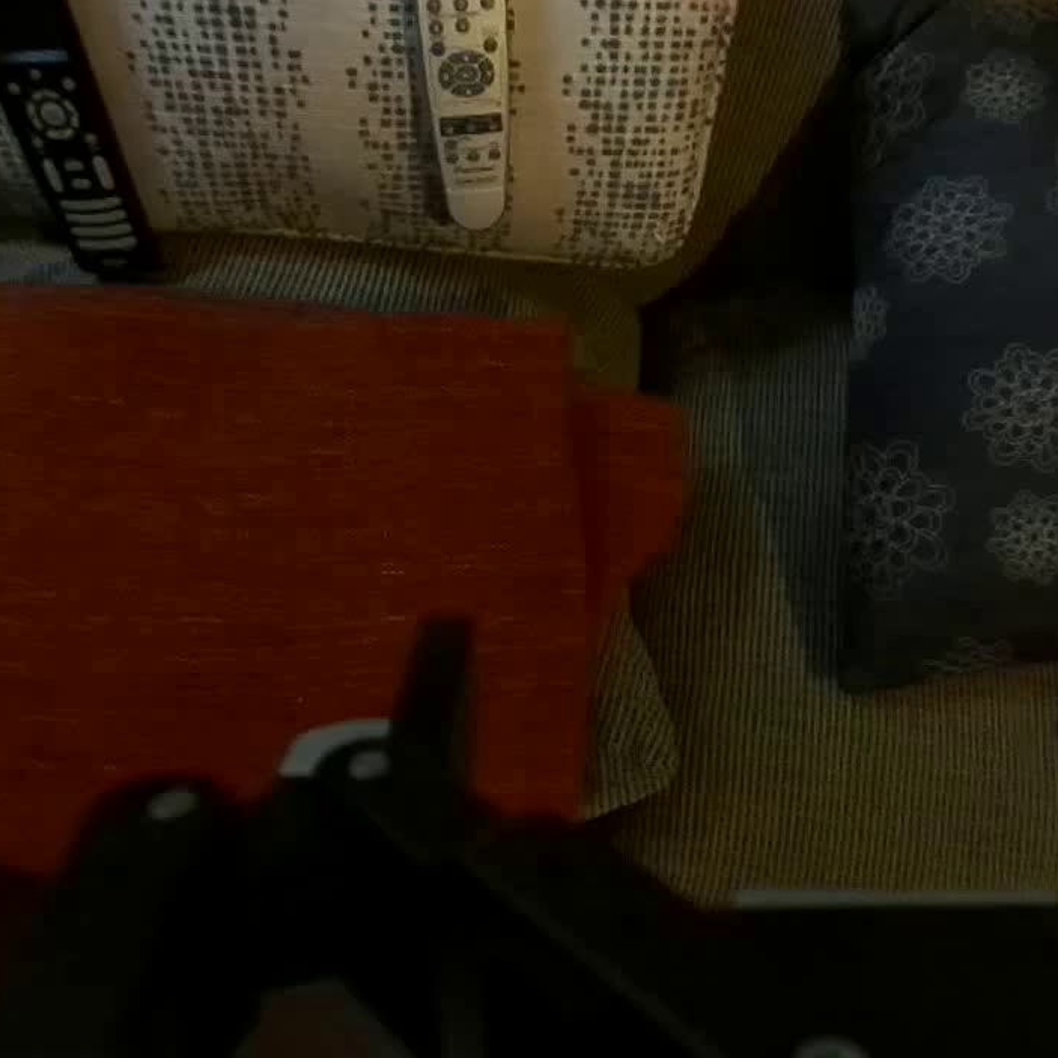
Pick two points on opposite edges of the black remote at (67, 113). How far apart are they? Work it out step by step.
Actual span ~ 5.3 cm
Endpoints: (17, 137), (100, 99)
Span in the image = sqrt((100 - 17)**2 + (137 - 99)**2) = 91 px
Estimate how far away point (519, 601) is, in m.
0.578
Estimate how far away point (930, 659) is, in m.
0.670
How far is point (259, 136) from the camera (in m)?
0.632
